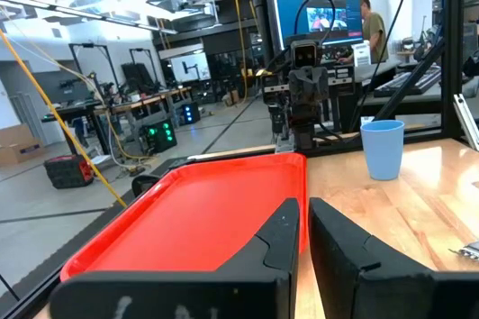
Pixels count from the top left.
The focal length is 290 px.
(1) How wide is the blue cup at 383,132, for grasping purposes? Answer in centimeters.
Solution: roughly 6.8 cm
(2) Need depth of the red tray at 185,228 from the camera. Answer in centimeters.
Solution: roughly 49.9 cm
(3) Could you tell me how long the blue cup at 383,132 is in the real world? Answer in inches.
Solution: roughly 4.5 in
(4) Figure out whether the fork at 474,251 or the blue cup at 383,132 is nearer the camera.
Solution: the fork
